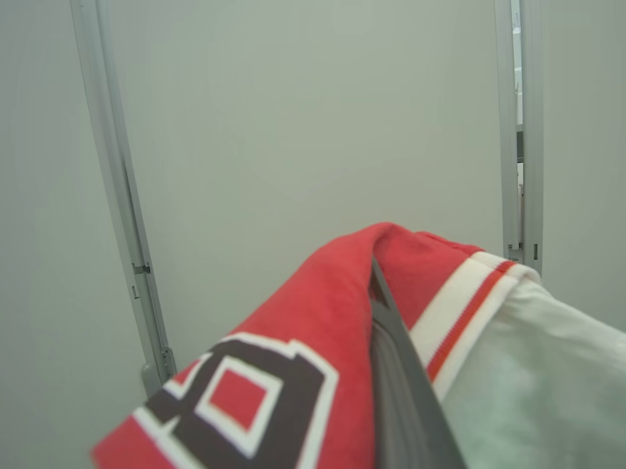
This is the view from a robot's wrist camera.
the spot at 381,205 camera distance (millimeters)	737
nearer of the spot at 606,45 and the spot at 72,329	spot at 606,45
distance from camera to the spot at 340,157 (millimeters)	746
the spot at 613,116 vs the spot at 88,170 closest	spot at 613,116
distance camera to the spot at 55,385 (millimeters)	679
